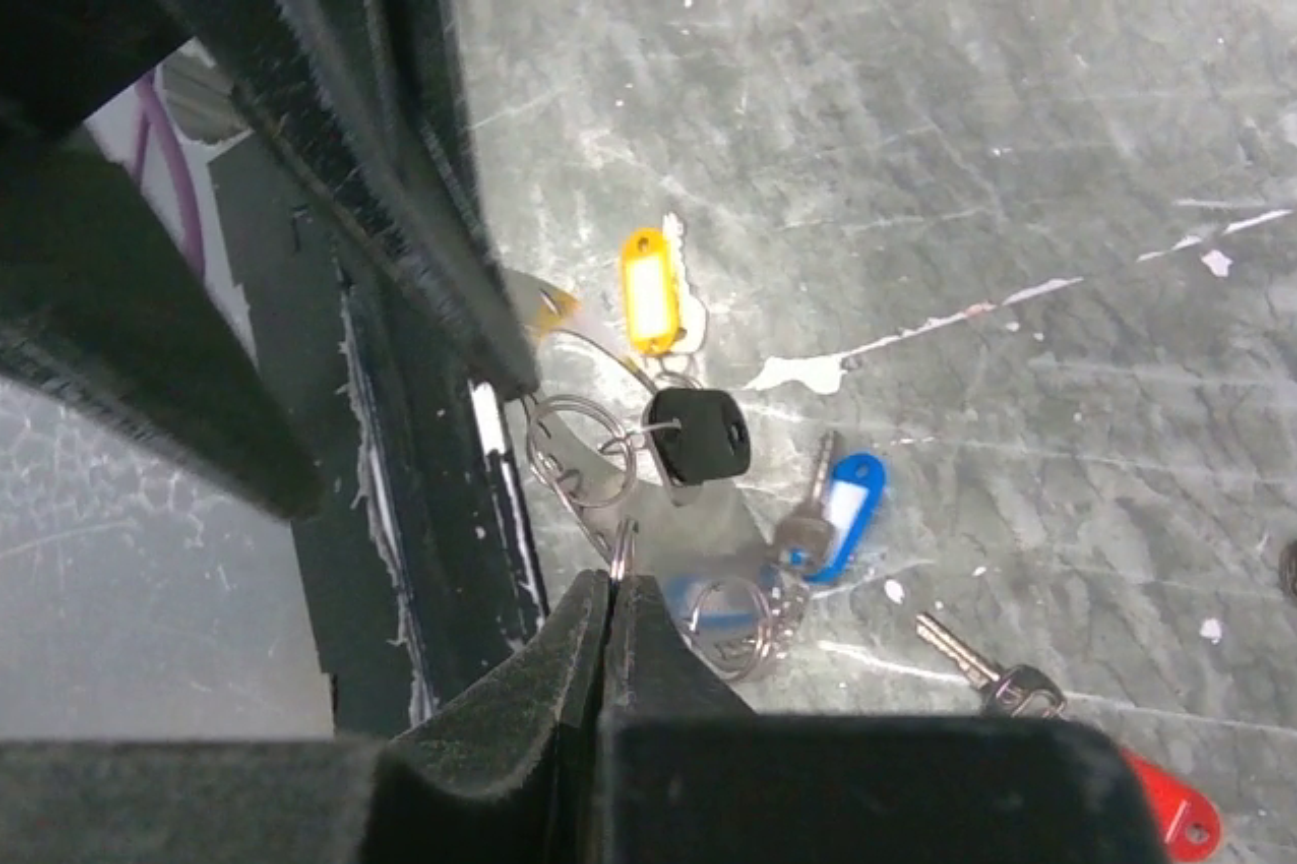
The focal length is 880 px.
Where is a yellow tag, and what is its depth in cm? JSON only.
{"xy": [647, 263], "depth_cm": 33.9}
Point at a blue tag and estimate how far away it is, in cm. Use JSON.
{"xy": [856, 476], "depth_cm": 30.8}
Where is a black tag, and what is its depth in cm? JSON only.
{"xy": [694, 417], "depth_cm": 33.2}
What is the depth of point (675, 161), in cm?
33.7
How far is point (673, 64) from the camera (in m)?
0.34
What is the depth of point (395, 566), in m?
0.38
